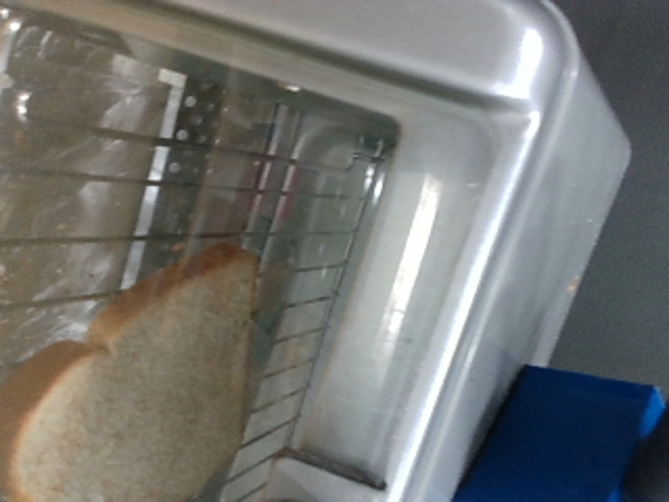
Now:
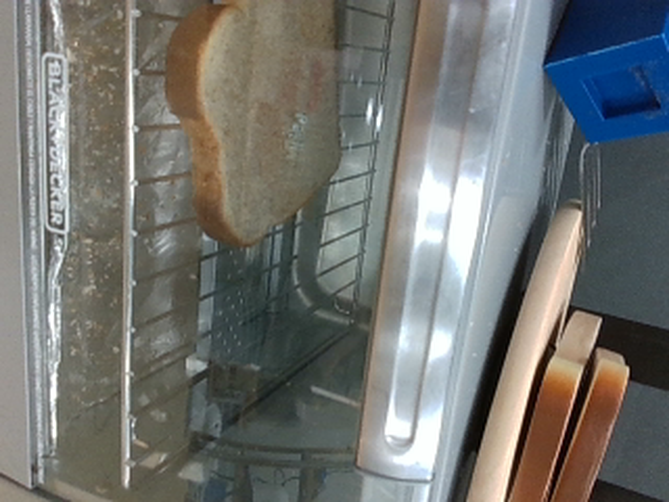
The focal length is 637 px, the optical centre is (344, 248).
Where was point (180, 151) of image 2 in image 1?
out of view
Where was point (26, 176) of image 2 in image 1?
out of view
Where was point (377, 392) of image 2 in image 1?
out of view
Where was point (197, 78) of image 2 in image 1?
[17, 446]
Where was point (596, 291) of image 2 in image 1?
out of view
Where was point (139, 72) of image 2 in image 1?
out of view
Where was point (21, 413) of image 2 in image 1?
out of view
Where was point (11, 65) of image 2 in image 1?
out of view
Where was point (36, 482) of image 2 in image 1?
out of view
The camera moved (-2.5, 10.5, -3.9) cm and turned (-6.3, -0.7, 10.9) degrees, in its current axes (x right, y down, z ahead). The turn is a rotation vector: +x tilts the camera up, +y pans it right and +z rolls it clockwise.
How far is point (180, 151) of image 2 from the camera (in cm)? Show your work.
In image 1: out of view, so can't triangulate
Depth by eye ≈ 22.9 cm
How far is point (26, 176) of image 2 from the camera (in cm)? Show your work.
In image 1: out of view, so can't triangulate
Depth by eye ≈ 23.6 cm
